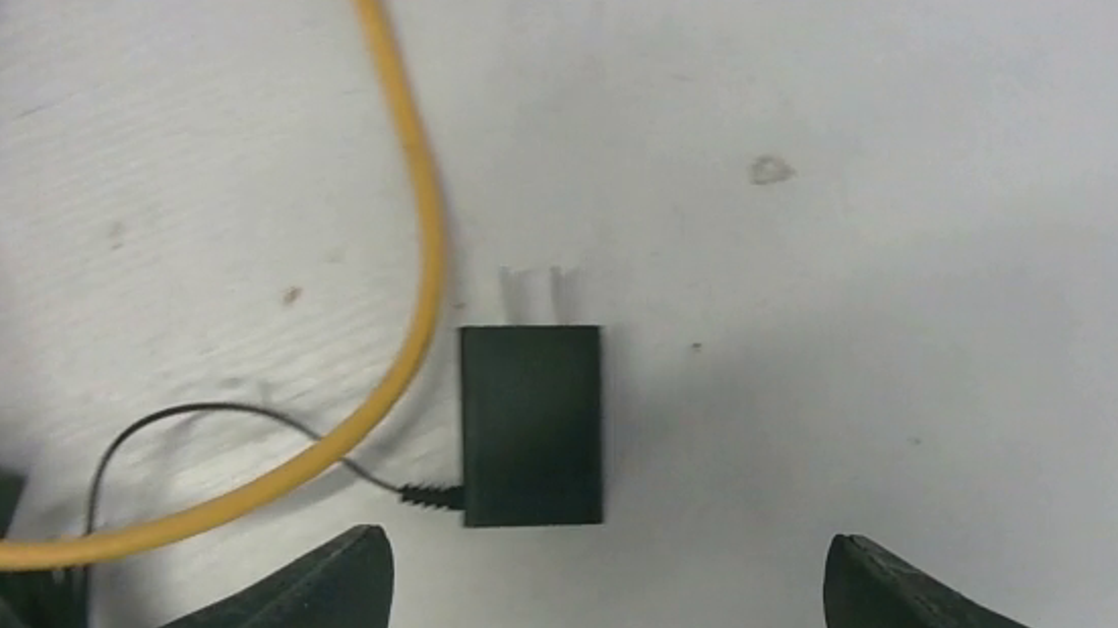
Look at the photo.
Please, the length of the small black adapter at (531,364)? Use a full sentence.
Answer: The longest measurement of the small black adapter at (531,364) is around 48 mm.
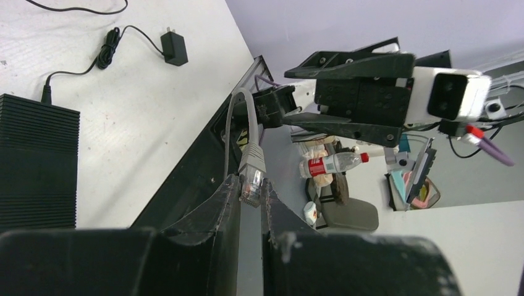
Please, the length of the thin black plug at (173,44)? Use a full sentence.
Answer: The longest measurement of the thin black plug at (173,44) is around 59 mm.
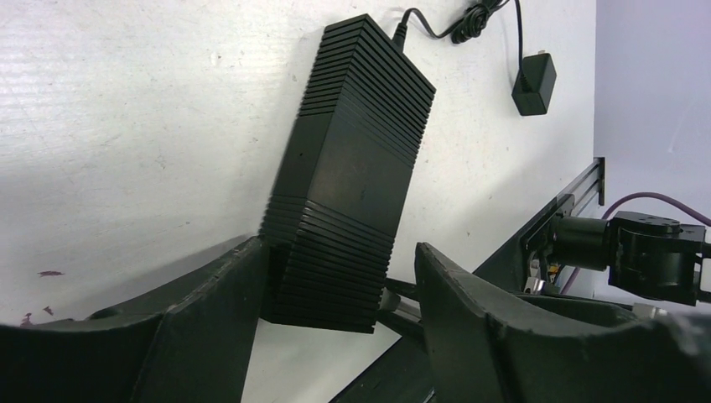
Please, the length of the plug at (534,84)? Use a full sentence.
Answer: The longest measurement of the plug at (534,84) is around 59 mm.
